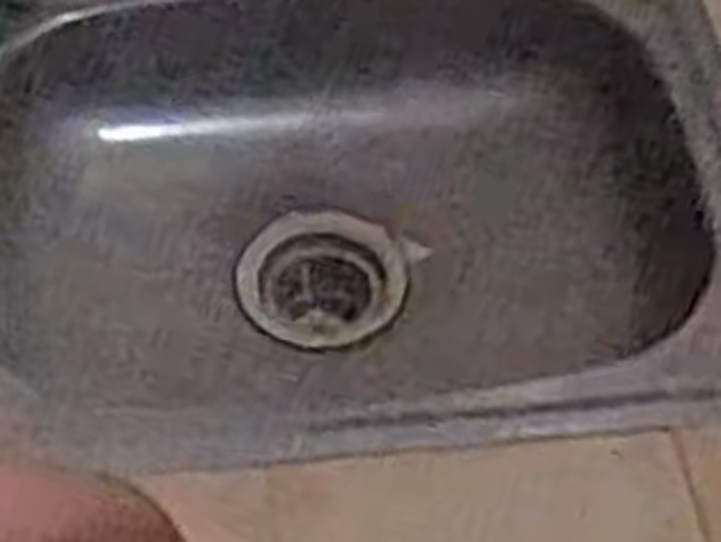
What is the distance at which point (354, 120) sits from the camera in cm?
100.5

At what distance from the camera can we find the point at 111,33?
38.77 inches

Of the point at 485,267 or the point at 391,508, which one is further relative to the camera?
the point at 485,267

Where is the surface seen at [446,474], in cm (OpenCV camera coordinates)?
(4.1, 9.8, 75.4)

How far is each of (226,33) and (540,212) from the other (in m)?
0.234

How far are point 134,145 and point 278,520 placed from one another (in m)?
0.347

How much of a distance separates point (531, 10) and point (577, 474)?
0.348m

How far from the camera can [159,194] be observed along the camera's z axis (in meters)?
0.990

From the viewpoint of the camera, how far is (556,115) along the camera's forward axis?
3.236 feet

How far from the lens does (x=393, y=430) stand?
771 mm

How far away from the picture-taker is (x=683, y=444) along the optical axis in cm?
75.6

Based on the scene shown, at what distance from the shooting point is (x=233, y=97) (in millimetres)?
1006

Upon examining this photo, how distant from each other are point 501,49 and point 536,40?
0.022m

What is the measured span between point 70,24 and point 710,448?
0.482 metres

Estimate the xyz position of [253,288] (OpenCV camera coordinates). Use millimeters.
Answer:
(-68, 11, 983)

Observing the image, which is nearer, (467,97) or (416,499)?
(416,499)

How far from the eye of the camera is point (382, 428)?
771 mm

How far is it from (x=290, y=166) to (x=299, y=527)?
331 mm

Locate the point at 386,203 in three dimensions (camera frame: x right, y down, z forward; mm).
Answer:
(17, -44, 1000)

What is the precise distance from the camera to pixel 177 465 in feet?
2.458

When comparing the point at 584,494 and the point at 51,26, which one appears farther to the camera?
the point at 51,26
